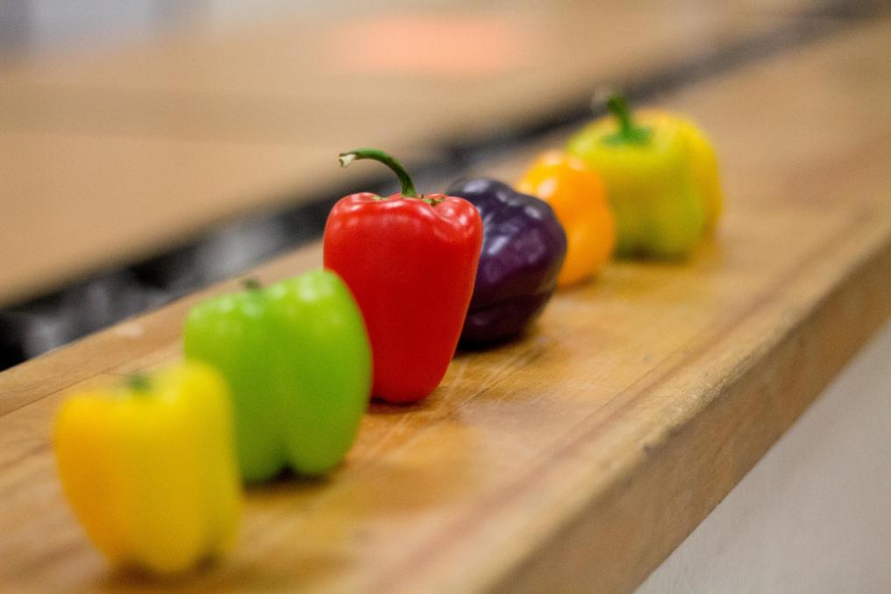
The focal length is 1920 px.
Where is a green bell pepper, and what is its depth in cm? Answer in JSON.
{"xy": [288, 369], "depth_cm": 77.8}
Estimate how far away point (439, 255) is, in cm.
86.9
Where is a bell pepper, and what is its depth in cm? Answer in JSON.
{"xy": [405, 275], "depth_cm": 87.1}
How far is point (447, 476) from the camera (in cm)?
79.6
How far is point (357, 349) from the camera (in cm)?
78.8
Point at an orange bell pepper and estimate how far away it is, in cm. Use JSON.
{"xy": [573, 211], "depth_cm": 108.9}
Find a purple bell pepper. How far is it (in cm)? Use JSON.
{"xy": [509, 260], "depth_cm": 96.3}
